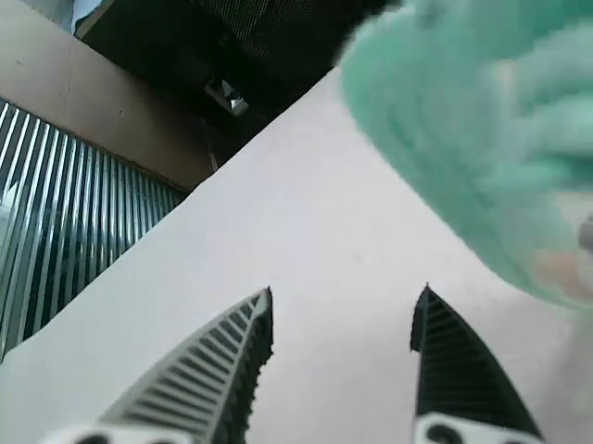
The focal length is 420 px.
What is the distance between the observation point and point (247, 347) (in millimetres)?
105

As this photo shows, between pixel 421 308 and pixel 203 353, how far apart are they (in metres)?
0.064

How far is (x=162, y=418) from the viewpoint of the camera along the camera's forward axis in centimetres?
8.9

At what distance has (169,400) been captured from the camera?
0.093 metres

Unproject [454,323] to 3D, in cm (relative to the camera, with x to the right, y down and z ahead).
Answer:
(4.6, 2.9, 11.5)

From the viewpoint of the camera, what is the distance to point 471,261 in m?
0.218

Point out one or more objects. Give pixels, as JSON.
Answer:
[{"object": "pouch", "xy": [483, 139]}]

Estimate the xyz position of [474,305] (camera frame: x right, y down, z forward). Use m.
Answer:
(0.093, 0.044, 0.208)

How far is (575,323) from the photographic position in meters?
0.186

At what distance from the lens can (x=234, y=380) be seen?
95 mm

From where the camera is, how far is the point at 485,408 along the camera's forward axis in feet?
0.289

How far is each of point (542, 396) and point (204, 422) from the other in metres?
0.162

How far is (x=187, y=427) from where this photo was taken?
0.086 m
